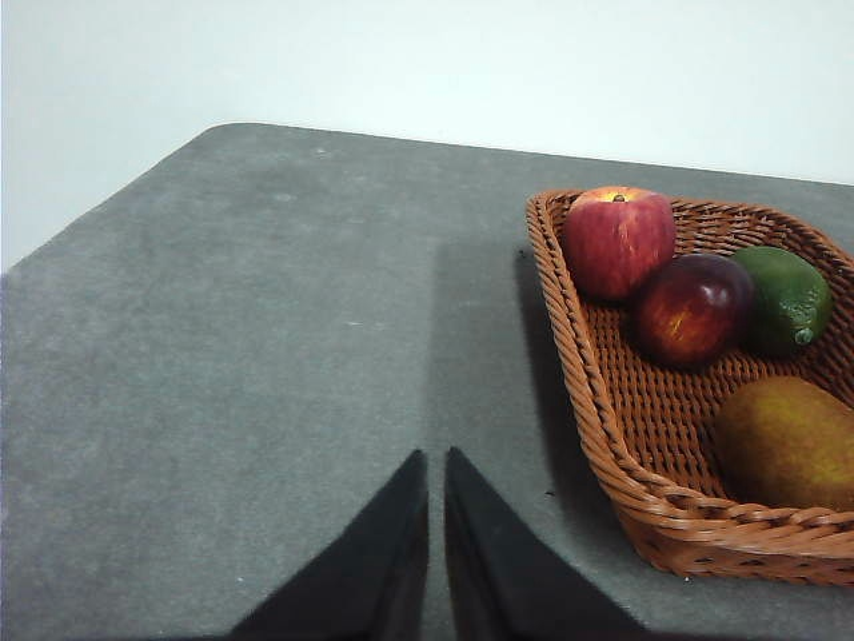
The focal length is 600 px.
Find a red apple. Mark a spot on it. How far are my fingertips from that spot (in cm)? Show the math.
Where the fingertips would meet: pixel (442, 466), depth ~ 12.3 cm
Red apple: pixel (618, 241), depth ~ 36.3 cm
Ahead = object depth - fingertip depth = 36.3 - 12.3 = 24.0 cm
Right of the fingertips ~ 10.7 cm
Down from the fingertips ~ -7.7 cm
Straight-line distance = sqrt(ahead**2 + right**2 + down**2) = sqrt(24.0**2 + 10.7**2 + (-7.7)**2) = 27.4 cm
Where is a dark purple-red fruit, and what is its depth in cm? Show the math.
Position in the image: (690, 310)
Opposite edges: (648, 356), (740, 264)
Size in pixels = sqrt((740 - 648)**2 + (356 - 264)**2) = 130 px
Real size ~ 6.9 cm
Depth = focal length * real size / size in pixels = 600 * 6.9 / 130 = 31.8 cm
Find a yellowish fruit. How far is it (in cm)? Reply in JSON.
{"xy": [787, 440], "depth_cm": 24.4}
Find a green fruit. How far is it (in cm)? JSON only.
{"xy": [787, 299], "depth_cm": 33.7}
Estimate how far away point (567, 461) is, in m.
0.29
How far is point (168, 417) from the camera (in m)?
0.29
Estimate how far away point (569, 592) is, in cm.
7.4
